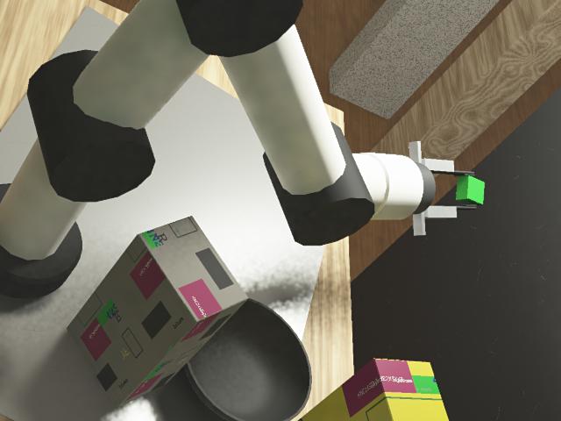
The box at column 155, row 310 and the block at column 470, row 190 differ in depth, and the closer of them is the box.
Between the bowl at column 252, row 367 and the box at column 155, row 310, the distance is 222 millimeters.
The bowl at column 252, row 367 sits 1056 millimeters from the camera.
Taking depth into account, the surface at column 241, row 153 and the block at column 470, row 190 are 290 millimeters apart.
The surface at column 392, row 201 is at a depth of 1066 millimeters.
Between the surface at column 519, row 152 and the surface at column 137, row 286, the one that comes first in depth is the surface at column 137, row 286.
